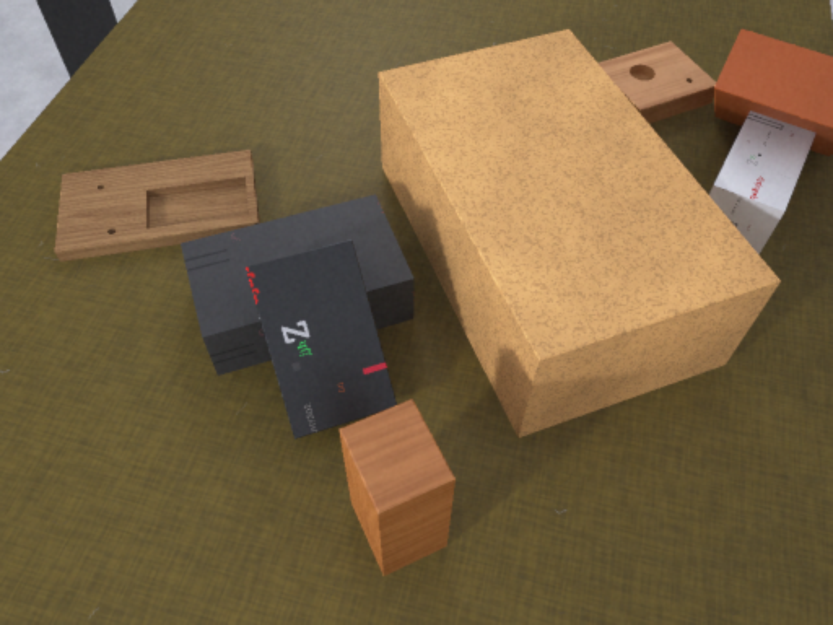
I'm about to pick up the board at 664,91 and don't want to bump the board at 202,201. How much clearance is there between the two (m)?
0.279 m
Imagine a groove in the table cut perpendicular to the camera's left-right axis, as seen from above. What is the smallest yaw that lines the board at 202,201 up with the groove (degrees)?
78 deg
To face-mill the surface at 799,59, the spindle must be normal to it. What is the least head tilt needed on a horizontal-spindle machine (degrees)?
42 deg
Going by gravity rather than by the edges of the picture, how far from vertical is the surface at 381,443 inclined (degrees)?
90 deg
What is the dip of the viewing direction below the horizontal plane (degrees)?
54 deg
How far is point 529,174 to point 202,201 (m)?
0.235 m
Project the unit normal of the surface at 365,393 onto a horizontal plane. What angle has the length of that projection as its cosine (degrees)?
50 deg
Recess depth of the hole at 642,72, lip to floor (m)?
0.009 m
